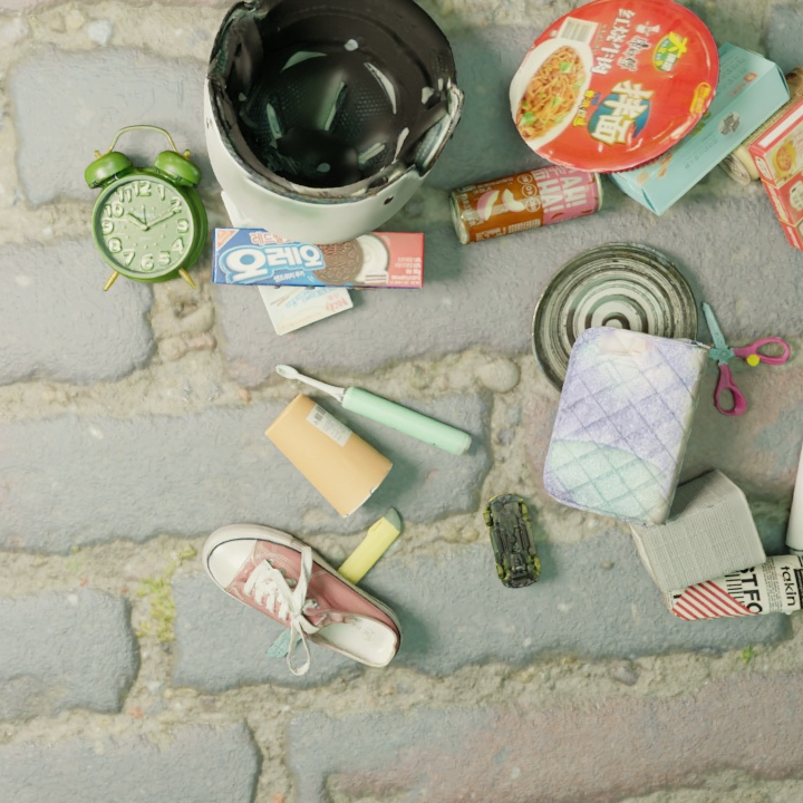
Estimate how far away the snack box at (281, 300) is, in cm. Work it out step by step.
Edges: (225, 191), (283, 335)
Physical size ~ 15.9 cm
Size in pixels = sqrt((283 - 225)**2 + (335 - 191)**2) = 155 px
Focal length ~ 1020 px
Depth = focal length * physical size / size in pixels = 1020 * 15.9 / 155 = 104.6 cm
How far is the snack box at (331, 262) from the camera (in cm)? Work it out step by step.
Edges: (213, 255), (423, 261)
Physical size ~ 20.8 cm
Size in pixels = sqrt((423 - 213)**2 + (261 - 255)**2) = 210 px
Depth = focal length * physical size / size in pixels = 1020 * 20.8 / 210 = 101.0 cm
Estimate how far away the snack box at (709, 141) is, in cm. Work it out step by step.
Edges: (766, 58), (640, 204)
Physical size ~ 19.1 cm
Size in pixels = sqrt((766 - 640)**2 + (204 - 58)**2) = 193 px
Depth = focal length * physical size / size in pixels = 1020 * 19.1 / 193 = 100.9 cm
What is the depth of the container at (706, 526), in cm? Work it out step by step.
Edges: (637, 552), (751, 512)
Physical size ~ 13.0 cm
Size in pixels = sqrt((751 - 637)**2 + (552 - 512)**2) = 121 px
Depth = focal length * physical size / size in pixels = 1020 * 13.0 / 121 = 109.6 cm
